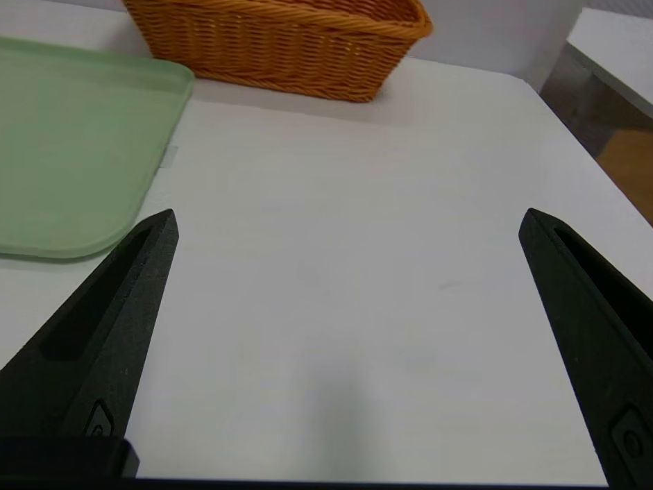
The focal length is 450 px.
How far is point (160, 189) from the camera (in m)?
0.31
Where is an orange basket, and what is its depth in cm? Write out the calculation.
Location: (318, 43)
Edge pixels: (148, 46), (411, 46)
Size in the image = 411 - 148 = 263 px
Physical size ≈ 24.6 cm
Depth = focal length * physical size / size in the image = 450 * 24.6 / 263 = 42.1 cm
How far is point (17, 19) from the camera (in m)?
0.50
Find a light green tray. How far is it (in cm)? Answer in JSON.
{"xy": [16, 128], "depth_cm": 33.5}
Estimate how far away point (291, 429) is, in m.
0.20
